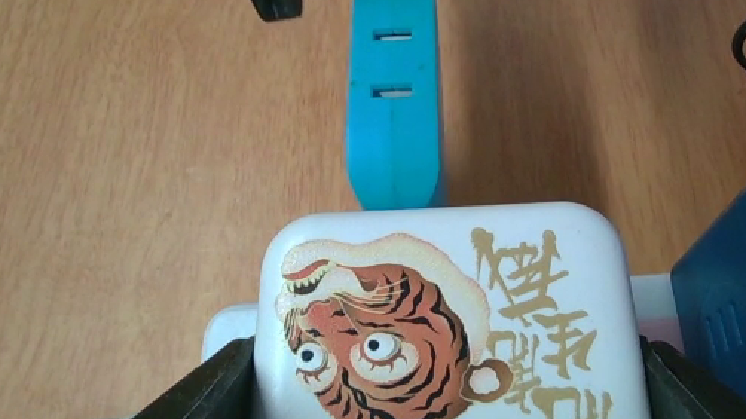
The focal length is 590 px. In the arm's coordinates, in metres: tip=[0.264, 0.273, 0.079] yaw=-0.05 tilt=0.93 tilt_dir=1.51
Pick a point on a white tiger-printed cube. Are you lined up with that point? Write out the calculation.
White tiger-printed cube: pixel (451, 366)
Where the gripper would land if lowered straight down: (449, 373)
Gap right in the image ~ -0.001 m
Gap up in the image ~ -0.001 m
Image right, in the arm's axes = (cos(yaw), sin(yaw)) = (cos(-0.05), sin(-0.05)) = (0.999, -0.050)
Image up, in the arm's axes = (-sin(yaw), cos(yaw)) = (0.050, 0.999)
Move = gap right * image right + gap up * image up = -0.001 * (0.999, -0.050) + (-0.001) * (0.050, 0.999) = (-0.001, -0.001) m
New position = tip + move = (0.264, 0.273) + (-0.001, -0.001) = (0.263, 0.272) m
Length of the move = sqrt((-0.001)**2 + (-0.001)**2) = 0.001 m
Lined up (within 0.02 m)? 0.001 < 0.02, so yes
